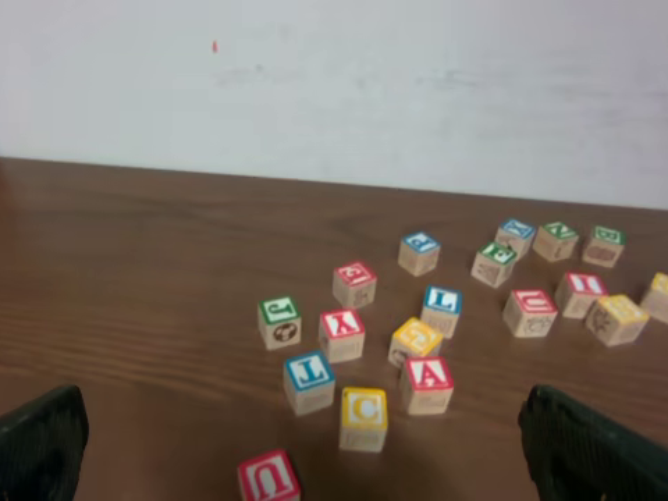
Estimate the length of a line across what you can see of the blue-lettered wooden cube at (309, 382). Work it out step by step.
True size ≈ 4.2 cm
Endpoints: (301, 355), (317, 409)
Size in the image = √((317 - 301)² + (409 - 355)²) = 56 px
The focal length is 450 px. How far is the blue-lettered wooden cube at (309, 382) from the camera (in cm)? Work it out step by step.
Distance = focal length · true size / size in the image = 450 · 4.2 / 56 = 33.8 cm
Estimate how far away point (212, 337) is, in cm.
39.3
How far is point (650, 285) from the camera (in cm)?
41.9
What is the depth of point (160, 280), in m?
0.451
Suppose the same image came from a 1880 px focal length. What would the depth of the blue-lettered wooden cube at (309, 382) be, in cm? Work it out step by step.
Distance = focal length · true size / size in the image = 1880 · 4.2 / 56 = 141.0 cm
